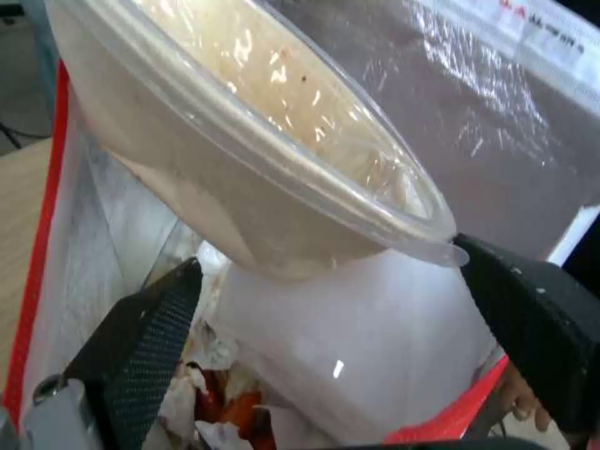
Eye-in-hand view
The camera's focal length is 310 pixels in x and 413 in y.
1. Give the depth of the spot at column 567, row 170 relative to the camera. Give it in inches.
9.7 inches.
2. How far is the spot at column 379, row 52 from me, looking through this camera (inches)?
The camera is 10.9 inches from the spot at column 379, row 52.
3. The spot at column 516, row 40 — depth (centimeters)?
The camera is 24.3 centimeters from the spot at column 516, row 40.
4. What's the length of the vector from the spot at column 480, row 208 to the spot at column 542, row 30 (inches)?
Estimated: 4.5 inches.
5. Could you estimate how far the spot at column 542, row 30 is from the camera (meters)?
Roughly 0.234 meters.
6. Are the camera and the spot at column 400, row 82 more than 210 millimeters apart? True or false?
true
